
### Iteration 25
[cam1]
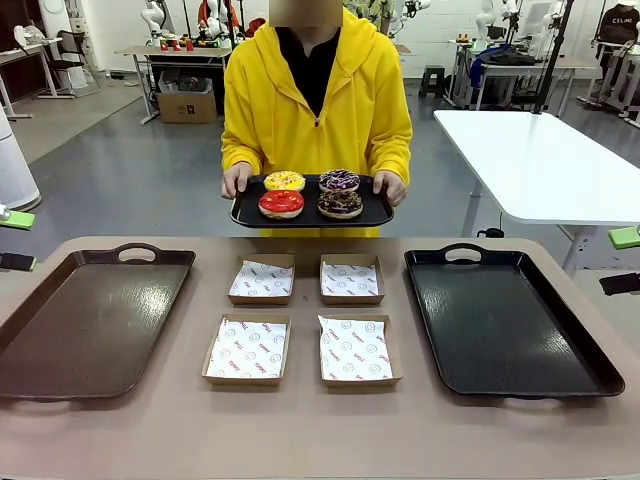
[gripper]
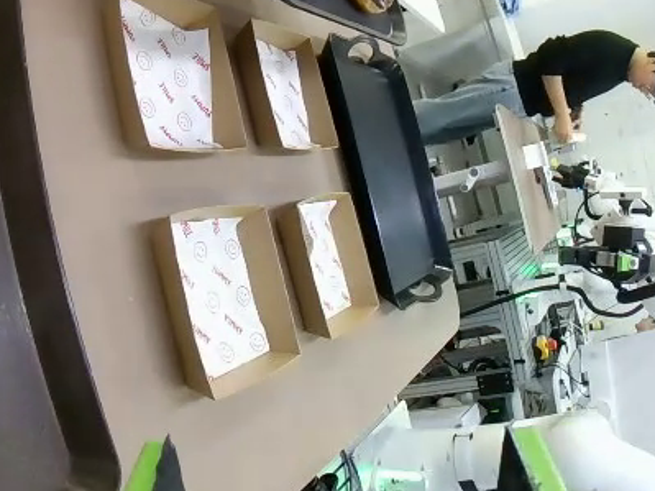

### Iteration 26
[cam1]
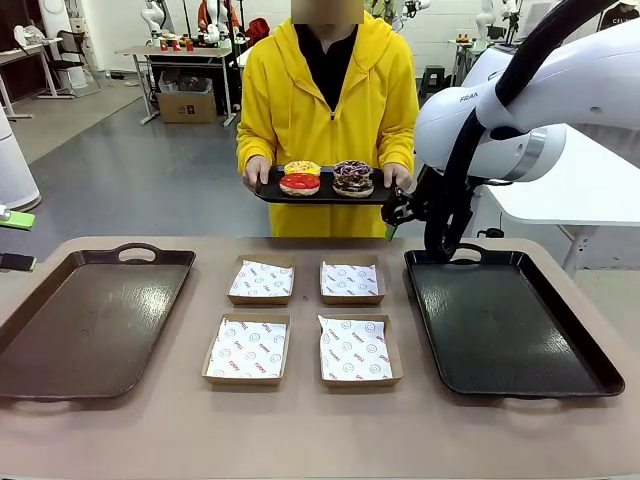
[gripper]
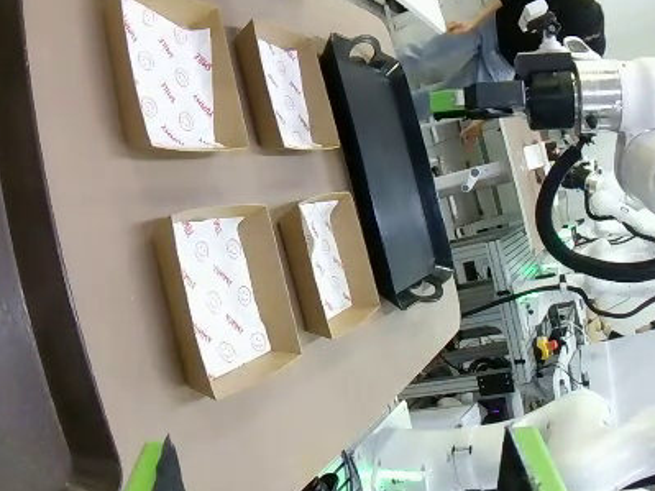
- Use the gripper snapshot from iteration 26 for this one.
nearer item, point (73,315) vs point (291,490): Point (73,315)
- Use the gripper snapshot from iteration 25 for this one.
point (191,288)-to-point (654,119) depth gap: 328.4 cm
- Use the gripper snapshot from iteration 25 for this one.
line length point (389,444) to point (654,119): 377.8 cm
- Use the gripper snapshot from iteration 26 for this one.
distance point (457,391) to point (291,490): 209.3 cm
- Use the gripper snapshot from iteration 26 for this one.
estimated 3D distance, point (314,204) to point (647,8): 402.9 cm
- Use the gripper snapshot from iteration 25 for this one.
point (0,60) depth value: 33.1 cm
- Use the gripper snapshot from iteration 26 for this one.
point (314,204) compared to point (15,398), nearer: Point (15,398)
